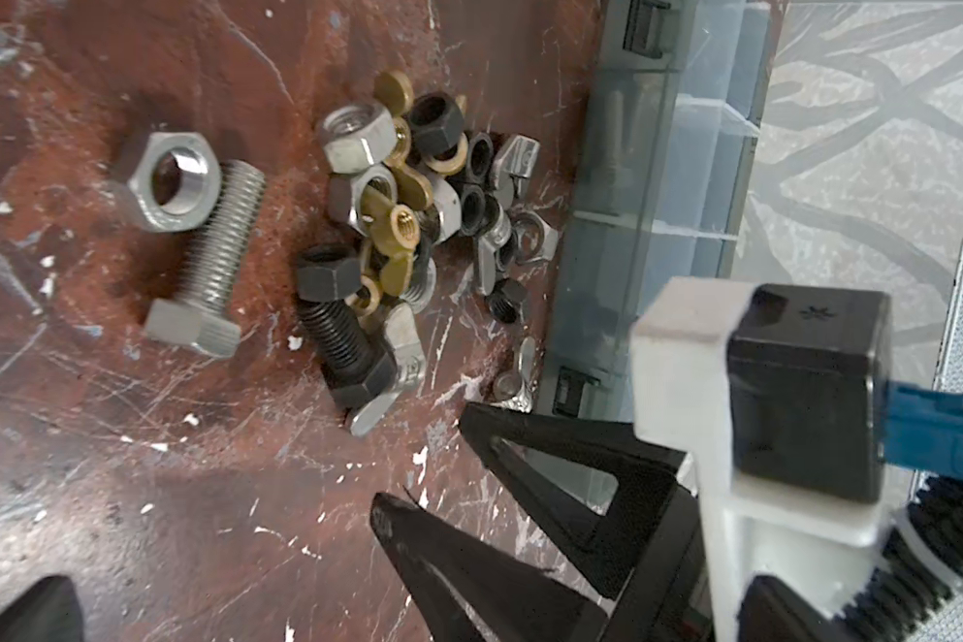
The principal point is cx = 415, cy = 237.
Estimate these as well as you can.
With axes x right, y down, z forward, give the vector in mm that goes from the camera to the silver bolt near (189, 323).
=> (-57, 19, 166)
